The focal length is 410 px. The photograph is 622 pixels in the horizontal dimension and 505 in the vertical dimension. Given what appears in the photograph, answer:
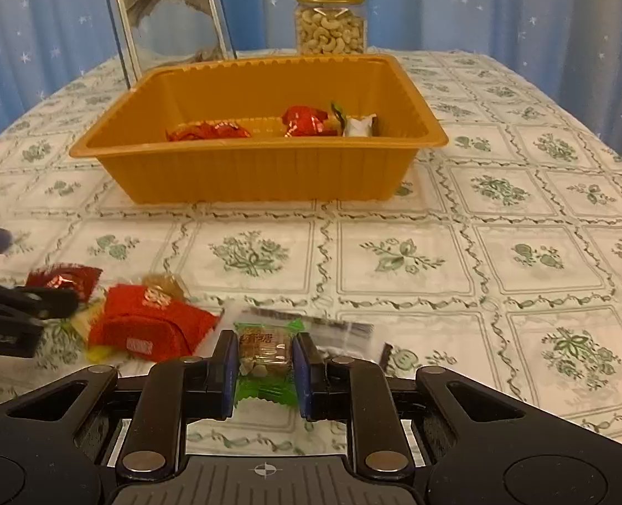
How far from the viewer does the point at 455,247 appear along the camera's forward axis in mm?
272

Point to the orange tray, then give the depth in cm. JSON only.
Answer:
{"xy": [260, 176], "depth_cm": 29.1}

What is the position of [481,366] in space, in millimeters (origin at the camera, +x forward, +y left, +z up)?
(197, -90, -59)

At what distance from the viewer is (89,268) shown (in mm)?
252

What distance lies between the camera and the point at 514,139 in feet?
1.310

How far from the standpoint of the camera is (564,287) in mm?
236

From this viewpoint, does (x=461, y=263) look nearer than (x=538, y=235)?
Yes

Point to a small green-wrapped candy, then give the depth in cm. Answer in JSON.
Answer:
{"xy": [265, 358], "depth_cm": 12.4}

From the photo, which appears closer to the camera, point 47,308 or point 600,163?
point 47,308

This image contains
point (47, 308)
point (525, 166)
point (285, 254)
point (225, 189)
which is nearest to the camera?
point (47, 308)

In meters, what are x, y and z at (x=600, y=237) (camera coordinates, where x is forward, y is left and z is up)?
(0.274, -0.234, 0.010)

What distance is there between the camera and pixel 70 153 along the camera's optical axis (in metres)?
0.264

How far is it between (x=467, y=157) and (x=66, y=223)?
366mm

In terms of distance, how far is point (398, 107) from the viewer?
0.342 meters

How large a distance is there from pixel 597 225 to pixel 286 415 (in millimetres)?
288

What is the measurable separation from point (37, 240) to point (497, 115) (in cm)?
50.9

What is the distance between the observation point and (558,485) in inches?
1.87

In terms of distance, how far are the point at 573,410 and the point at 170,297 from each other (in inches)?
8.78

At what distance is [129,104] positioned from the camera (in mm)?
346
